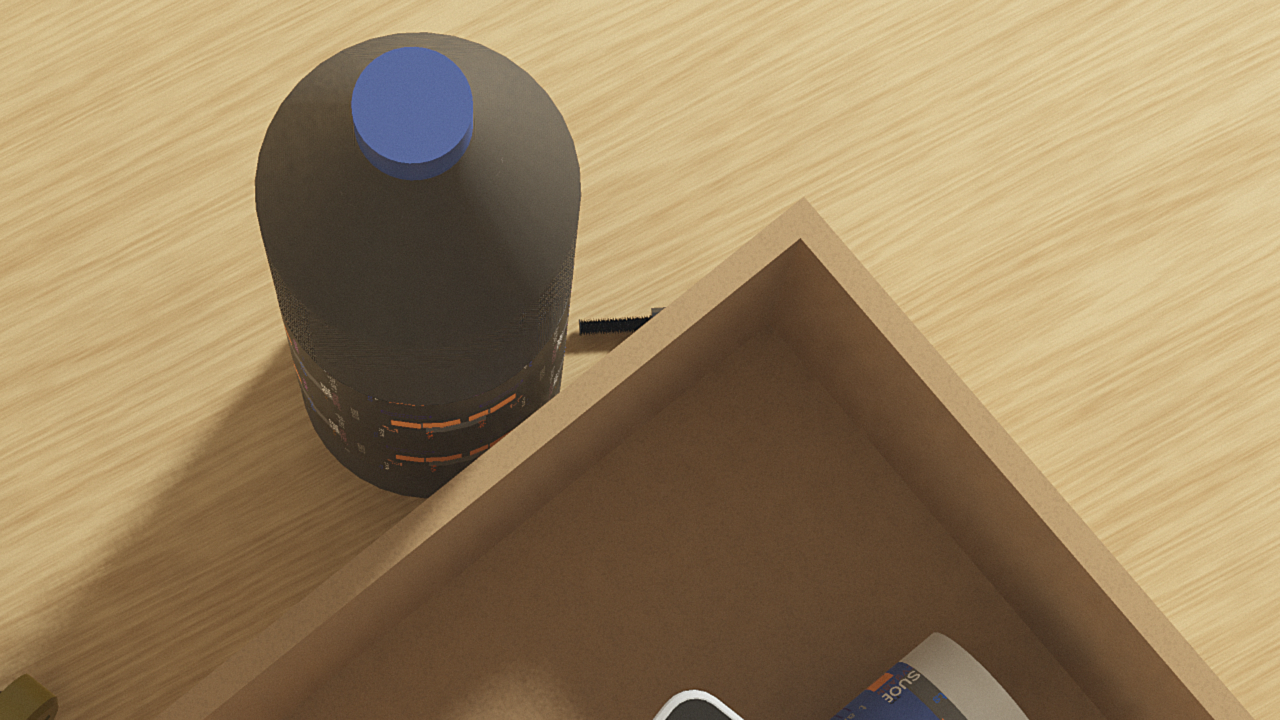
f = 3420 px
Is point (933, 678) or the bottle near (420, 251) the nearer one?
The bottle near (420, 251)
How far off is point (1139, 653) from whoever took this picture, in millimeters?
About 1036 mm
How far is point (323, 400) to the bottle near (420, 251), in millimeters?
About 171 mm
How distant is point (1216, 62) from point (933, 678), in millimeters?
About 254 mm
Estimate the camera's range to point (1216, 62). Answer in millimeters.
About 1184 mm
